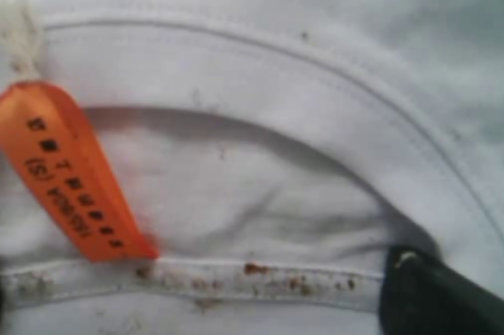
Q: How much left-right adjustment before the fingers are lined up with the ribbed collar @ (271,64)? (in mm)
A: right by 16 mm
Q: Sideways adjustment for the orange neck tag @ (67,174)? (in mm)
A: left by 27 mm
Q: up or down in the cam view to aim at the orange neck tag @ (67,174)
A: up
